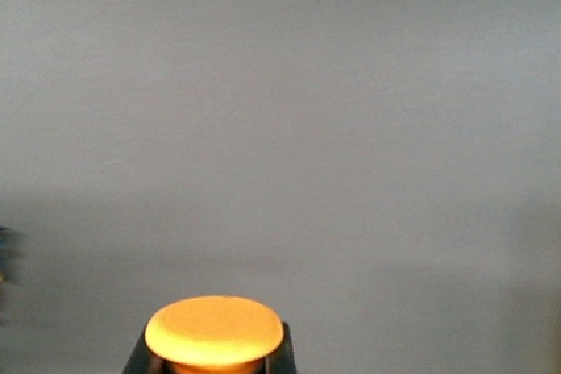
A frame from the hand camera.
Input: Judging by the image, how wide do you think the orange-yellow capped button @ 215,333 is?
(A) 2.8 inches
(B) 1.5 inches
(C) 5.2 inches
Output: B
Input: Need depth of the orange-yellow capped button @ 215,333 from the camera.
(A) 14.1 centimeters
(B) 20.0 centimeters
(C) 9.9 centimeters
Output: A
